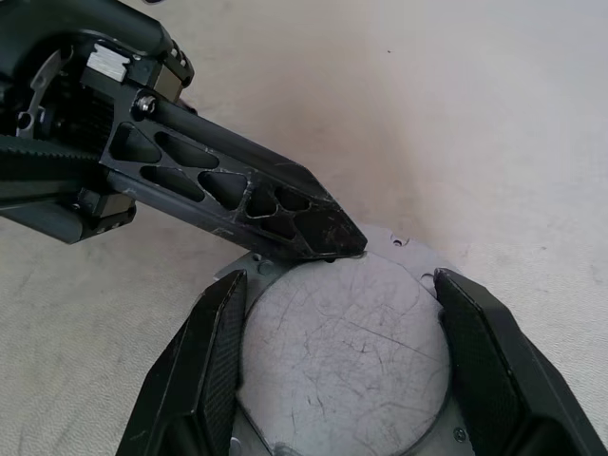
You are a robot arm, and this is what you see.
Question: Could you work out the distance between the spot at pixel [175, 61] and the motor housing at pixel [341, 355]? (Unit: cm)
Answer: Approx. 9.0 centimetres

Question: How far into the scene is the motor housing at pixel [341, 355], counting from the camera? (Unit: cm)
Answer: Approx. 8.8 centimetres

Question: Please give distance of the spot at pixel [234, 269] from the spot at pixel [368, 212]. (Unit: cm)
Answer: Approx. 7.5 centimetres

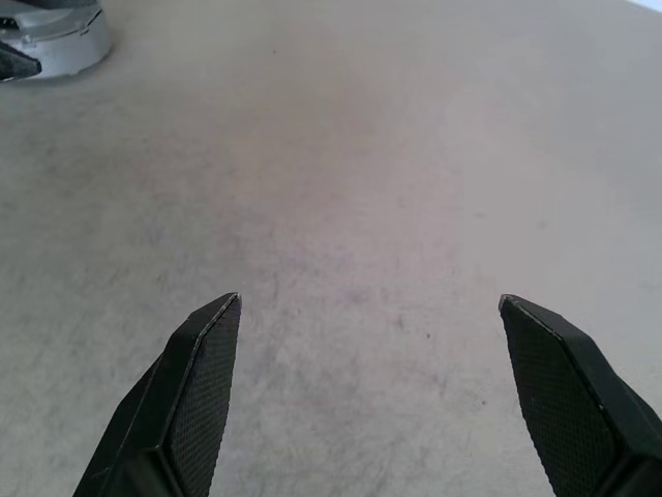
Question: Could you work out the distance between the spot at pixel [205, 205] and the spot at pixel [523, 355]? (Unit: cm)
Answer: Approx. 17.0 centimetres

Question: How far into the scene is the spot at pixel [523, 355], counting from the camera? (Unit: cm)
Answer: Approx. 9.2 centimetres

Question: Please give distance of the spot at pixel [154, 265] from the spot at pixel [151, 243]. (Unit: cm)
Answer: Approx. 1.3 centimetres

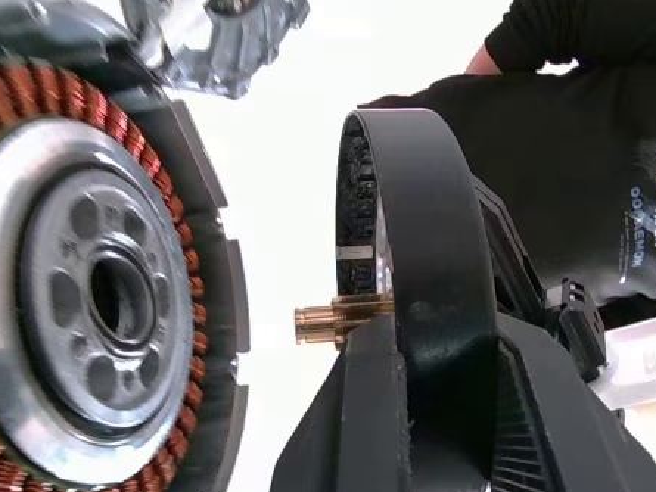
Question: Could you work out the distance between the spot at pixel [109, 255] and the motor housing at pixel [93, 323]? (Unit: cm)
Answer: Approx. 1.5 centimetres

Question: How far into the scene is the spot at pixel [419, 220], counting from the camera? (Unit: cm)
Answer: Approx. 9.0 centimetres

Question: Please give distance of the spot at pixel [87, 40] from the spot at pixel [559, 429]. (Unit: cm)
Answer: Approx. 10.4 centimetres

